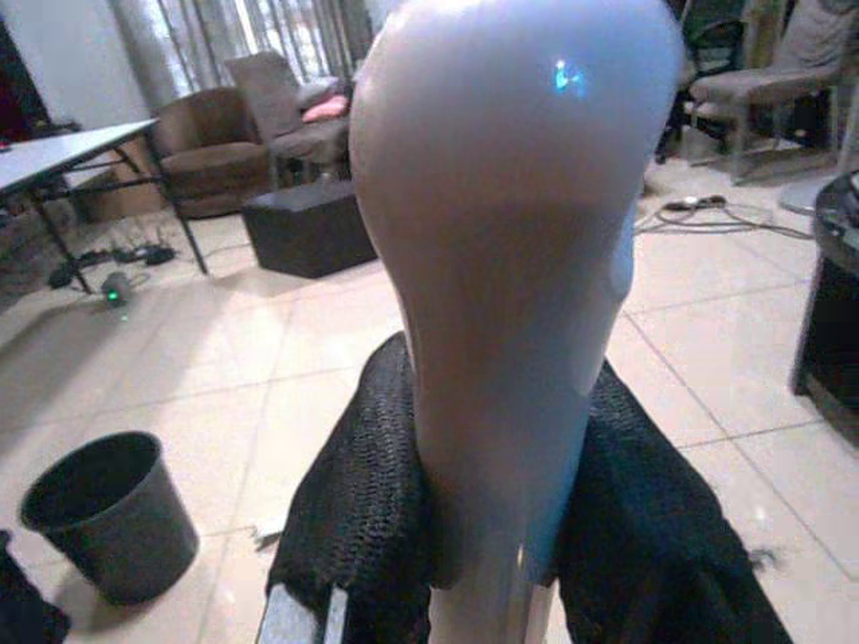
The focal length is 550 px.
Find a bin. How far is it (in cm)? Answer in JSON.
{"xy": [109, 515], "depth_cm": 87.0}
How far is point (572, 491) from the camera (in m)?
0.07
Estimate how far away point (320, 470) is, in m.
0.07
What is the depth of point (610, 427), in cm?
6.7
